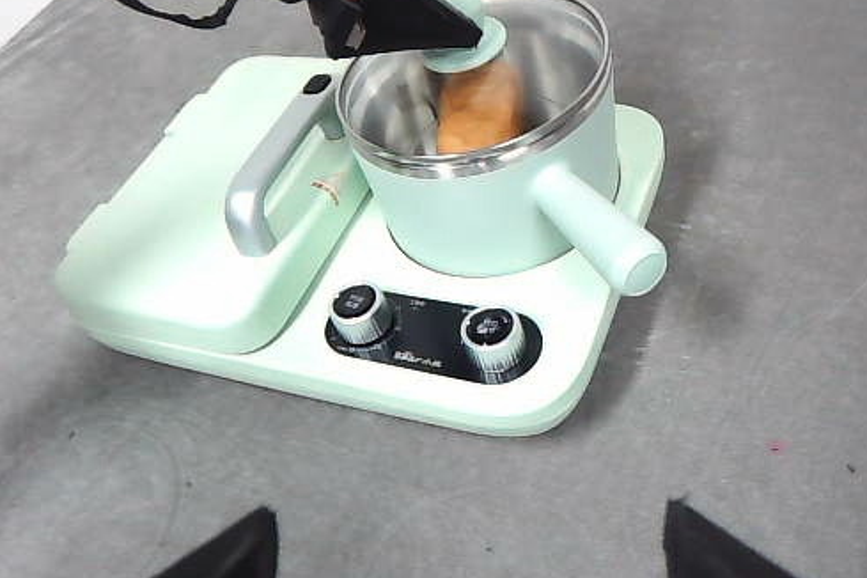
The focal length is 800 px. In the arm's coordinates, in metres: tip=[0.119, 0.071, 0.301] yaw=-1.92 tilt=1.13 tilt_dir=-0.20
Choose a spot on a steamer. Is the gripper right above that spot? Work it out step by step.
Steamer: pixel (479, 210)
Where the gripper would land: below the picture
Gap right in the picture ~ -0.041 m
Gap up in the picture ~ 0.283 m
Picture right, in the arm's axes = (cos(yaw), sin(yaw)) = (cos(-1.92), sin(-1.92)) = (-0.342, -0.940)
Picture up, in the arm's axes = (-sin(yaw), cos(yaw)) = (0.940, -0.342)
Move = gap right * picture right + gap up * picture up = -0.041 * (-0.342, -0.940) + 0.283 * (0.940, -0.342) = (0.280, -0.058) m
Target = tip + move = (0.119, 0.071) + (0.280, -0.058) = (0.399, 0.013) m
Distance to move = sqrt(0.280**2 + (-0.058)**2) = 0.286 m
Lined up (within 0.02 m)? 0.286 >= 0.02, so no
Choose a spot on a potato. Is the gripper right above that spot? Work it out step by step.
Potato: pixel (479, 103)
Where the gripper would land: below the picture
Gap right in the picture ~ -0.033 m
Gap up in the picture ~ 0.332 m
Picture right, in the arm's axes = (cos(yaw), sin(yaw)) = (cos(-1.92), sin(-1.92)) = (-0.342, -0.940)
Picture up, in the arm's axes = (-sin(yaw), cos(yaw)) = (0.940, -0.342)
Move = gap right * picture right + gap up * picture up = -0.033 * (-0.342, -0.940) + 0.332 * (0.940, -0.342) = (0.323, -0.083) m
Target = tip + move = (0.119, 0.071) + (0.323, -0.083) = (0.442, -0.012) m
Distance to move = sqrt(0.323**2 + (-0.083)**2) = 0.333 m
Lined up (within 0.02 m)? 0.333 >= 0.02, so no
